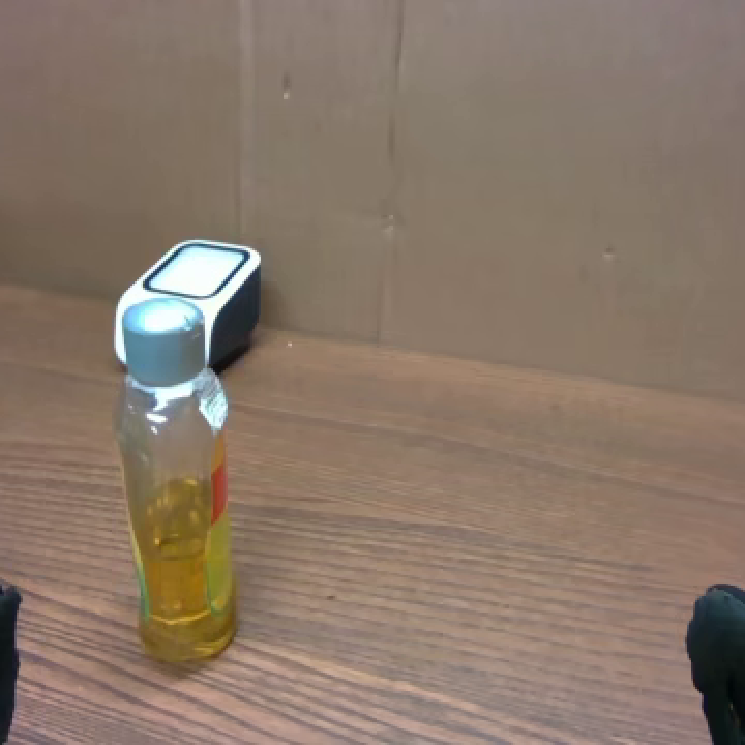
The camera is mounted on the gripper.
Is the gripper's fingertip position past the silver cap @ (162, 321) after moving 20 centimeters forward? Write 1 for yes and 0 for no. 1
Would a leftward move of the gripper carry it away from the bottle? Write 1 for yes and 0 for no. 0
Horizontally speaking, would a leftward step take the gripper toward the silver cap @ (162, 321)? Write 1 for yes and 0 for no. 1
